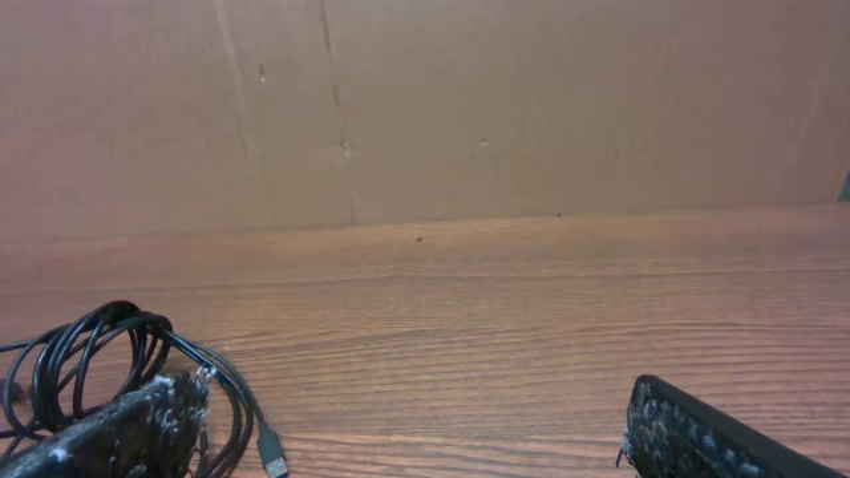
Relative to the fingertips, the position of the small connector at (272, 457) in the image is lower.
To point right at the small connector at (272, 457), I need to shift 0.102 meters left and 0.187 meters down.
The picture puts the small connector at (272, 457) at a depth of 0.292 meters.
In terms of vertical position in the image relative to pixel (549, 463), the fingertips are further up.
